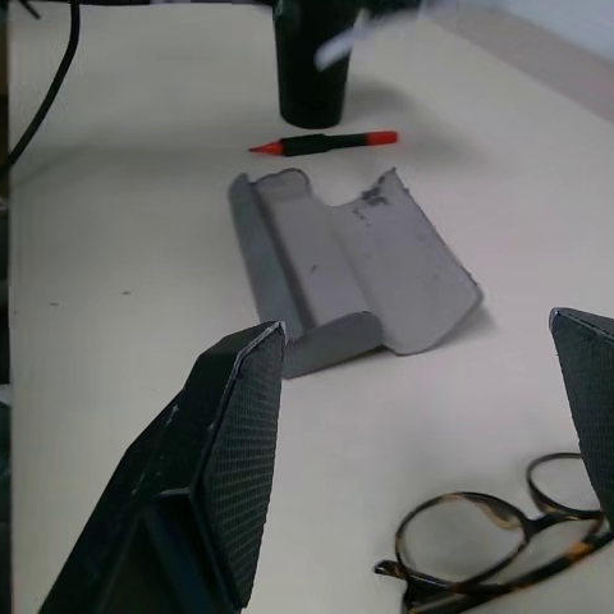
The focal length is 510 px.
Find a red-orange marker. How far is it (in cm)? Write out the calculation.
Location: (322, 142)
Edge pixels: (250, 151), (397, 135)
Size in the image = √((397 - 250)² + (151 - 135)²) = 148 px
Physical size ≈ 13.6 cm
Depth = focal length × physical size / size in the image = 510 × 13.6 / 148 = 46.9 cm
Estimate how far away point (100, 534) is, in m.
0.05
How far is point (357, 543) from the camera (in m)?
0.21
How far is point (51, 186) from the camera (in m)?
0.36
